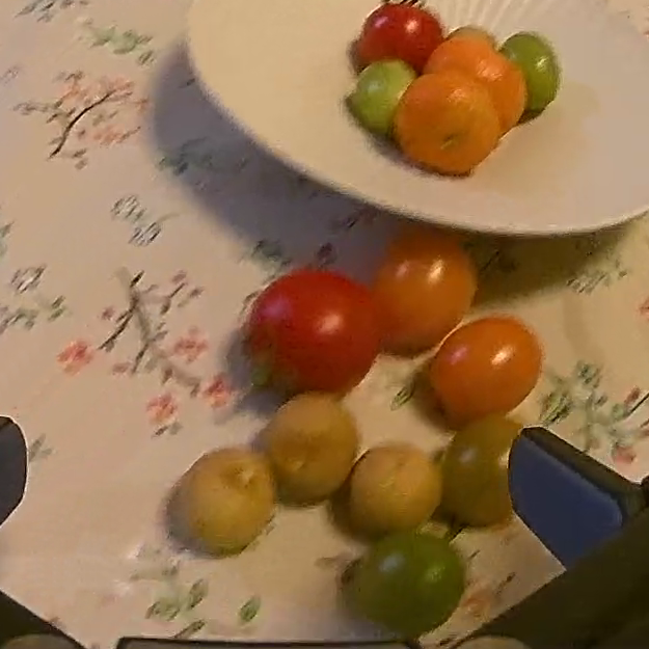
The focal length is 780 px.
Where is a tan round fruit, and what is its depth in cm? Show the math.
Pixel: (311, 439)
Opposite edges: (298, 395), (328, 498)
Size in the image = √((328 − 298)² + (498 − 395)²) = 107 px
Physical size ≈ 2.9 cm
Distance from the camera = focal length × physical size / size in the image = 780 × 2.9 / 107 = 21.1 cm
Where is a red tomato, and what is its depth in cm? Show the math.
Pixel: (311, 331)
Opposite edges: (245, 329), (379, 333)
Size in the image = √((379 − 245)² + (333 − 329)²) = 134 px
Physical size ≈ 3.8 cm
Distance from the camera = focal length × physical size / size in the image = 780 × 3.8 / 134 = 22.1 cm
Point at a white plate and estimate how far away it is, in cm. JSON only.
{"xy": [276, 18], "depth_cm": 31.7}
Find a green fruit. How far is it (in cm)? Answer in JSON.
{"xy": [408, 579], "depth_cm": 17.3}
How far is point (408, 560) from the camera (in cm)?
17.5
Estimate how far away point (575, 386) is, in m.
0.232
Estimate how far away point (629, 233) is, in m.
0.278
